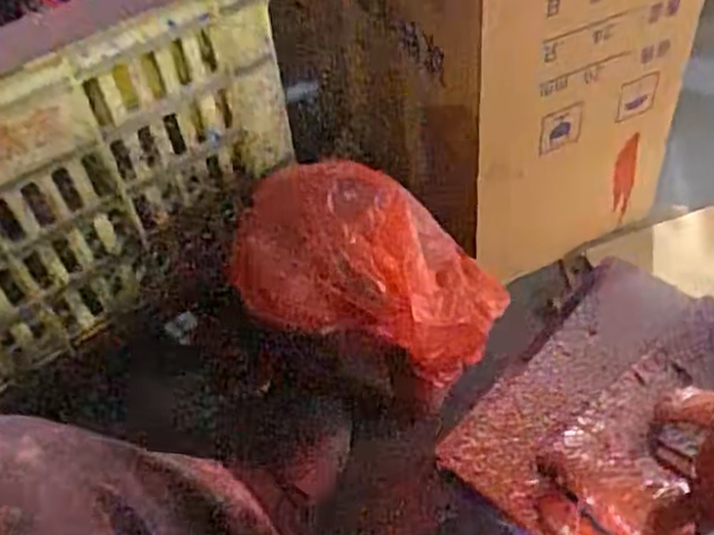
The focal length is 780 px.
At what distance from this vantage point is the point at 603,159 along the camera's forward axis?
1.019 meters

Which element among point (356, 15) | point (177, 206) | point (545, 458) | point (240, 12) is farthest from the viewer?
point (356, 15)

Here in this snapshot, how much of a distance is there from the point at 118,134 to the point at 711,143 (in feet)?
3.514

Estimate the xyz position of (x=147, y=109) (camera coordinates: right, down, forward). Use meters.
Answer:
(-0.182, -0.139, 0.745)

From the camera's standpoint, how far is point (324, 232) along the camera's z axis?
0.697 meters

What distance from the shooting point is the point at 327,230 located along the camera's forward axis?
2.278 ft

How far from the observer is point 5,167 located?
684mm

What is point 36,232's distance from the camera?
73.7cm

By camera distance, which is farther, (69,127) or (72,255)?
(72,255)

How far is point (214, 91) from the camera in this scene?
0.801 metres

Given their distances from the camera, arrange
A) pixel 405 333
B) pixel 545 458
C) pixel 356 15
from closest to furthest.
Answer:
1. pixel 545 458
2. pixel 405 333
3. pixel 356 15

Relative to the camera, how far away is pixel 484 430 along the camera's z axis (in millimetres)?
546

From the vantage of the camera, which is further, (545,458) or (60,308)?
(60,308)

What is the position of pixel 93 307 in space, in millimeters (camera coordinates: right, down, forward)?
(-261, 44, 834)

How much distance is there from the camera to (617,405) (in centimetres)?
51.0

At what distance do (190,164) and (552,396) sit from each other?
0.458 meters

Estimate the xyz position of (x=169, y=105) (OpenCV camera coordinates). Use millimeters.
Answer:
(-168, -147, 765)

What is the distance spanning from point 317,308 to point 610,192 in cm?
54.4

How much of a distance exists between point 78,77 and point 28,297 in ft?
0.710

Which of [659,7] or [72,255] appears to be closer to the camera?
[72,255]

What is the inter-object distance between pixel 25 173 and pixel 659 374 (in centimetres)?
53.6

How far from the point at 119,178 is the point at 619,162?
25.48 inches

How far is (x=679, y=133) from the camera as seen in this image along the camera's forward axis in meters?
1.390
